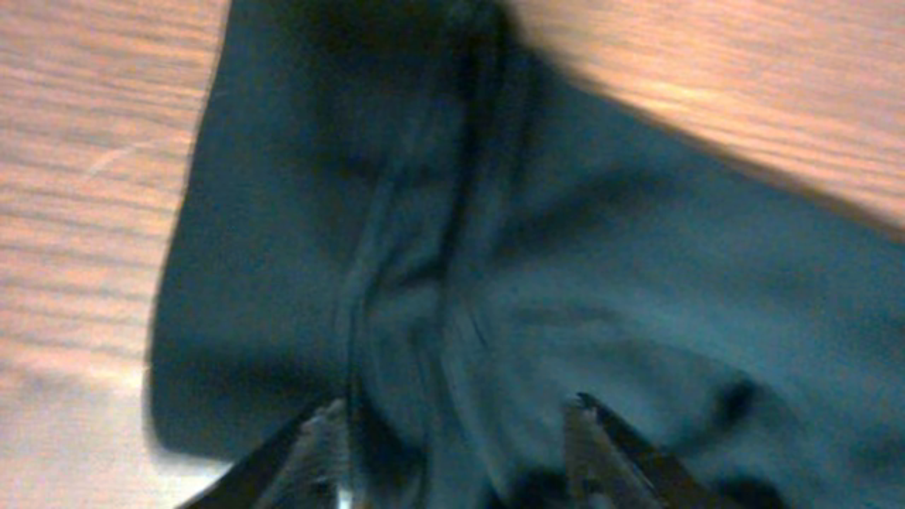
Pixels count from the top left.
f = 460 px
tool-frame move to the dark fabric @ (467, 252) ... 0 centimetres to the right, then 0 centimetres up, then 8 centimetres forward
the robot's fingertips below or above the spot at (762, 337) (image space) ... below
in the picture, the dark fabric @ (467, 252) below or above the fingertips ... above
